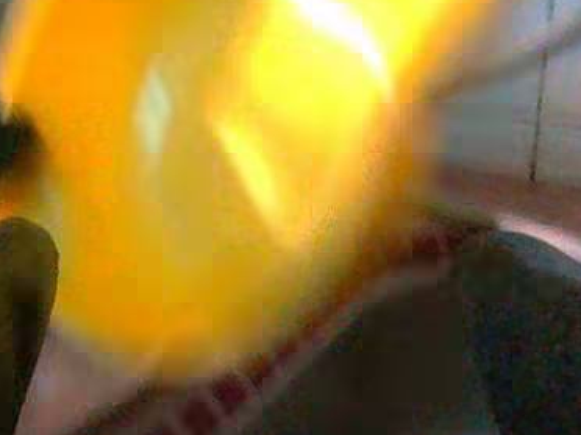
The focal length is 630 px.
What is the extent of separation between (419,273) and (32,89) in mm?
247

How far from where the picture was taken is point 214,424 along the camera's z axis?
0.888 feet

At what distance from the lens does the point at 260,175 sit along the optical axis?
0.582ft

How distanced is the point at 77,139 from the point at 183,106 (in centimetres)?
3.4

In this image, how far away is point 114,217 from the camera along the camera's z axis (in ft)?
0.607

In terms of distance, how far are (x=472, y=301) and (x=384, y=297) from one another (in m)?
0.261

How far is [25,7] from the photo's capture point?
0.550ft

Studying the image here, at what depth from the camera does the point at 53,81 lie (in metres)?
0.177

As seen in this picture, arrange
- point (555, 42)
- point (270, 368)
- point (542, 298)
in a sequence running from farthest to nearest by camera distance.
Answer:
1. point (555, 42)
2. point (270, 368)
3. point (542, 298)

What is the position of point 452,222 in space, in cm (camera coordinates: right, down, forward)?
(9.3, 0.3, 38.1)

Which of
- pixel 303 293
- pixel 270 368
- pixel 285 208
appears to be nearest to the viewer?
pixel 303 293

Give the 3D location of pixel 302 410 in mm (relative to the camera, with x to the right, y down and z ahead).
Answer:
(5, 97, 316)

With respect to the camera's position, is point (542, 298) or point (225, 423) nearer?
point (542, 298)

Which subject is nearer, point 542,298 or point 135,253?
point 542,298

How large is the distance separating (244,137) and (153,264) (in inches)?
1.78

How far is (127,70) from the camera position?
186 millimetres

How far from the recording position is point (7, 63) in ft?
0.557

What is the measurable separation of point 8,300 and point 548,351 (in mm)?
67

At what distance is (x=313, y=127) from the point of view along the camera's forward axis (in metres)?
0.170

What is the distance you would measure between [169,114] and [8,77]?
0.048 metres

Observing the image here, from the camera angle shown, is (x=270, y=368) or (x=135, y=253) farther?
(x=270, y=368)

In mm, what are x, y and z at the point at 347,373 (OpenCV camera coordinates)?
(30, 84, 343)

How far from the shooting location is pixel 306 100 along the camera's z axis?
0.172m
